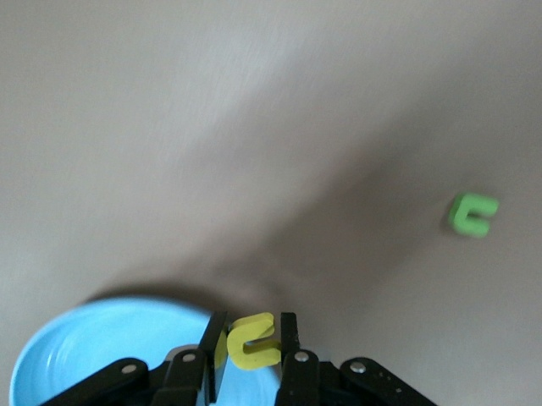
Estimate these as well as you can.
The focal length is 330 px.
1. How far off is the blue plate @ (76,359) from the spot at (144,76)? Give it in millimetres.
207 mm
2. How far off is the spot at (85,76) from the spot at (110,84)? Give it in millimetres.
15 mm
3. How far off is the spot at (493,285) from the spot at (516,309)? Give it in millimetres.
27 mm
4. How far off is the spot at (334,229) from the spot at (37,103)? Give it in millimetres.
197 mm
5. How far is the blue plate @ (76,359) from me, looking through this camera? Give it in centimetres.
23.9 cm
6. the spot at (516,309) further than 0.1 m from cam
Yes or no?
yes
